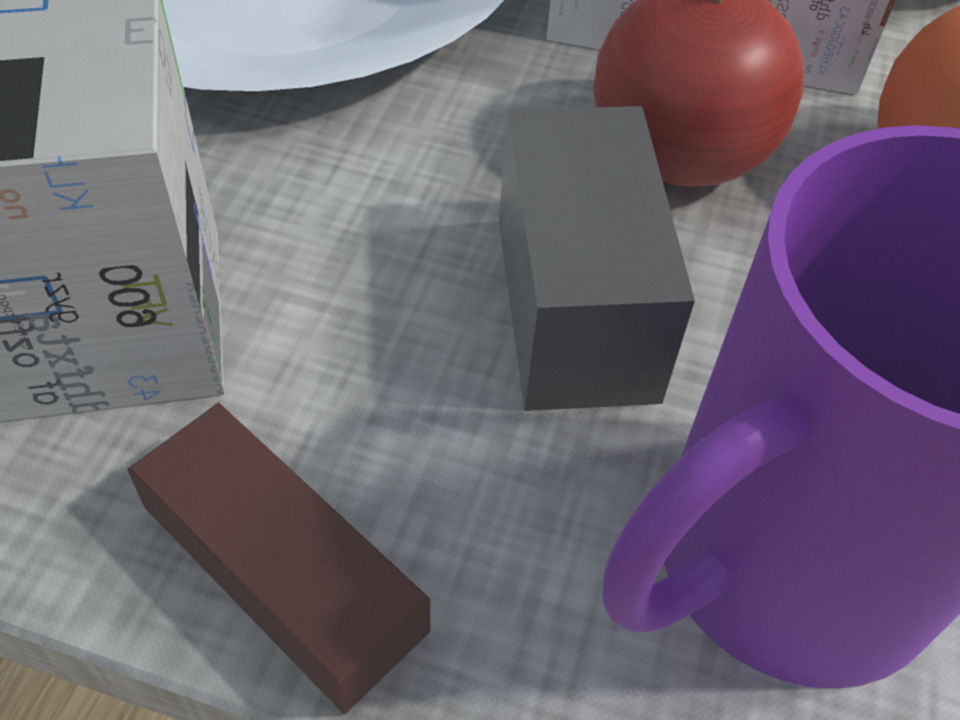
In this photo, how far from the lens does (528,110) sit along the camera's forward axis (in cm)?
31.3

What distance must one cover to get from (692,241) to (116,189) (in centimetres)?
19.0

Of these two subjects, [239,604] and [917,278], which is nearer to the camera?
[917,278]

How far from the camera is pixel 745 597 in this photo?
24.1cm

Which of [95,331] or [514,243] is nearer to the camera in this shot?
[95,331]

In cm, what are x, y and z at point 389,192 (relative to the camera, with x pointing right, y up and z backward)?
(-3.1, 5.7, -35.7)

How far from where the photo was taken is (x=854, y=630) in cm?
23.0

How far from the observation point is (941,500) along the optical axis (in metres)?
0.184

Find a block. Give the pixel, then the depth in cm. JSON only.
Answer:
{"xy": [590, 259], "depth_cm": 27.7}

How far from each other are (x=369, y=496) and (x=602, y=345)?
76 millimetres

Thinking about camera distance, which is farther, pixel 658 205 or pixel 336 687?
pixel 658 205

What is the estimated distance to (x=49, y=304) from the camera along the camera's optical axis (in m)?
0.261

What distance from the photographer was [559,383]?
295 mm

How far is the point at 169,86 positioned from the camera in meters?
0.264

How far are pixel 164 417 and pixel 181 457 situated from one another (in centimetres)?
3.7

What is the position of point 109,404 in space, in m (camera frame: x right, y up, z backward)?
(-0.106, -0.013, -0.298)

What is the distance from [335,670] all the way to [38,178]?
12.7 cm

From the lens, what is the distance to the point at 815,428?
189mm
